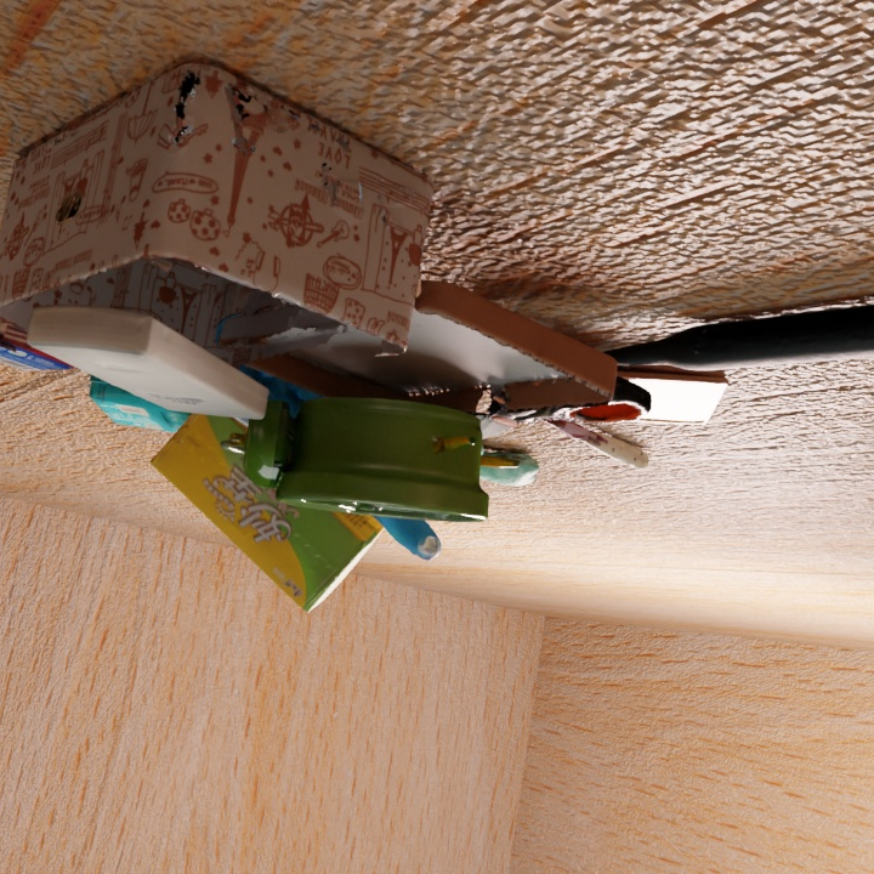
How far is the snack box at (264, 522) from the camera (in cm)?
86.9
